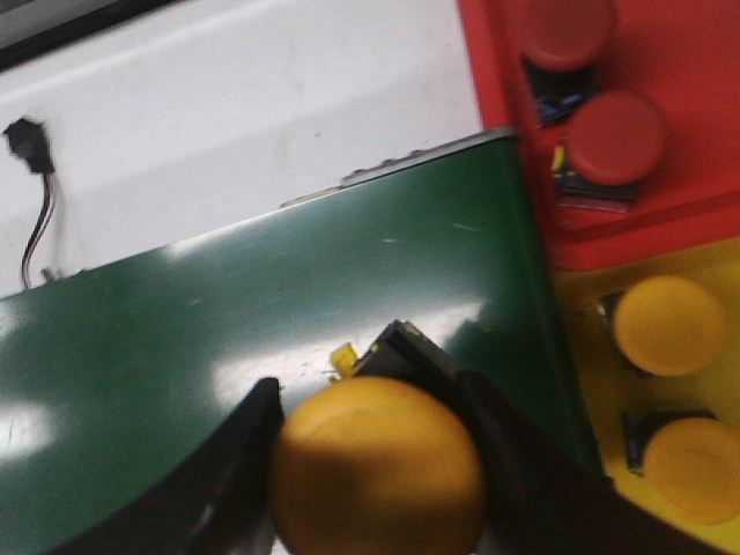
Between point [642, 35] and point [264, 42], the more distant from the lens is point [264, 42].
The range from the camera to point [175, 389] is 27 centimeters.
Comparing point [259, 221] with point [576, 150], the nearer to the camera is point [576, 150].
